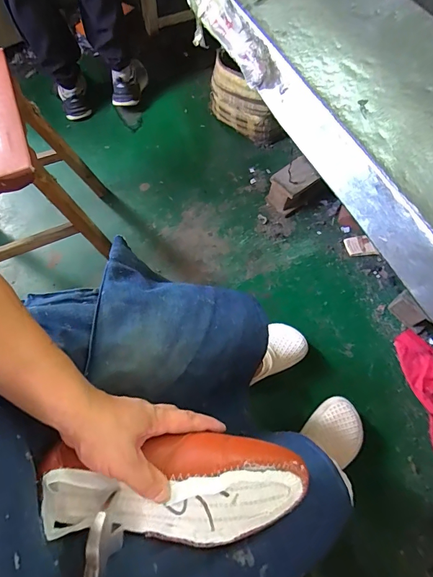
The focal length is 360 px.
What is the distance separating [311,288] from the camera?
1090 millimetres

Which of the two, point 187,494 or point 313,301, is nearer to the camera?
point 187,494

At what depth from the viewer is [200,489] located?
1.187 ft

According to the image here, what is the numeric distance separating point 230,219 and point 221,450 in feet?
2.837

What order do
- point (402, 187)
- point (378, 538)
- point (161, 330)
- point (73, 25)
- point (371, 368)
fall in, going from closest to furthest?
point (402, 187) < point (161, 330) < point (378, 538) < point (371, 368) < point (73, 25)

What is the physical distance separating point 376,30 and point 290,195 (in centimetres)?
63.7

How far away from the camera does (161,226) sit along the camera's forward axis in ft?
3.721

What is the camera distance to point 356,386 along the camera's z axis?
1003 millimetres

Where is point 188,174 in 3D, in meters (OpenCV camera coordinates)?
(-0.102, -0.406, 1.226)

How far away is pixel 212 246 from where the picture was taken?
3.667 feet

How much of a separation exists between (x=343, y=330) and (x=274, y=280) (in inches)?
8.87

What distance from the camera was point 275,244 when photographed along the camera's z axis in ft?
3.720

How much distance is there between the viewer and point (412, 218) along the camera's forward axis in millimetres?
344

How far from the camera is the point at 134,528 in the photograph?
14.53 inches

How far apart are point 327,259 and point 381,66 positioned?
731 millimetres

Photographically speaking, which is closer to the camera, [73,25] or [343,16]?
[343,16]

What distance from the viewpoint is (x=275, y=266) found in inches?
43.58

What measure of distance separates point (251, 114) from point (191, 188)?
0.319m

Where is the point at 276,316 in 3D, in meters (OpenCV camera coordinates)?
(0.165, 0.068, 1.065)

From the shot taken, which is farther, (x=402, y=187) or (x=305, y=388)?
(x=305, y=388)

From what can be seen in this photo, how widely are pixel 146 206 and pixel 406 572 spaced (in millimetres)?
1085

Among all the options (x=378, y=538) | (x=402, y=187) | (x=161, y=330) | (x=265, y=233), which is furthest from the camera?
(x=265, y=233)

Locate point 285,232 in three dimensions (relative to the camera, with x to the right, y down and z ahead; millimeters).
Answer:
(213, -183, 1150)
